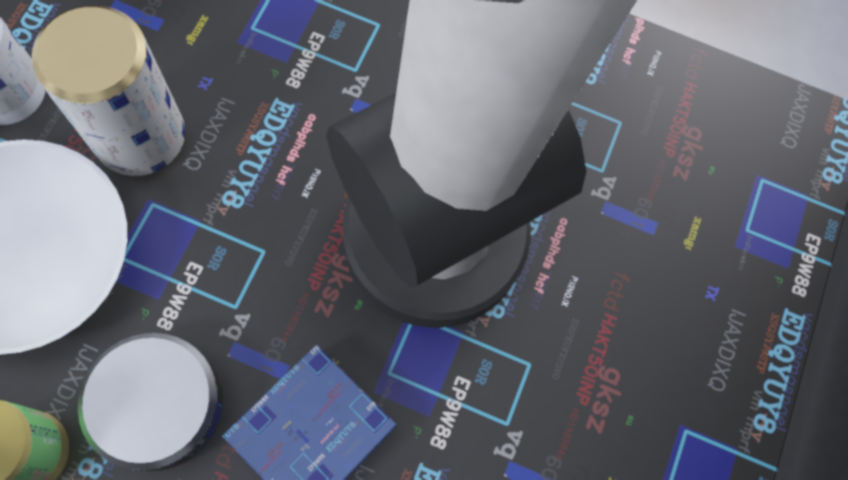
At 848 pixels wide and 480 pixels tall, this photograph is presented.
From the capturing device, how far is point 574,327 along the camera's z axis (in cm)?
58.3

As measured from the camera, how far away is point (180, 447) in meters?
0.506

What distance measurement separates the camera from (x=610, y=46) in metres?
0.654

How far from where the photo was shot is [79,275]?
1.856 feet

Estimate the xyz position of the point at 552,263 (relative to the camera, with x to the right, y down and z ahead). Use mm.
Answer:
(93, 17, 596)

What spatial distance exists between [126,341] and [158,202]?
0.112 metres

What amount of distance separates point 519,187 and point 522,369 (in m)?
0.188

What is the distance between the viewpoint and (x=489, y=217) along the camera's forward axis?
42.6 centimetres

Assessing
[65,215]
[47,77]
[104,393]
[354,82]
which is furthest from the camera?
[354,82]

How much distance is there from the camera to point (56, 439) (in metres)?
0.514

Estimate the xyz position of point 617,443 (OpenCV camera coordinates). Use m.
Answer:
(0.132, 0.139, 0.560)

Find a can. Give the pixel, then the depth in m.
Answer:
(150,403), 0.513 m

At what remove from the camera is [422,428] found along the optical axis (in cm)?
55.4

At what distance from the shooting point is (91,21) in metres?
0.494

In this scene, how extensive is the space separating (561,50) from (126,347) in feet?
1.229

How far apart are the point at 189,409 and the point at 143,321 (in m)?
0.084

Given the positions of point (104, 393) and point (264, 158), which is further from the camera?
point (264, 158)

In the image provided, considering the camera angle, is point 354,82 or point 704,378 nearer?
point 704,378
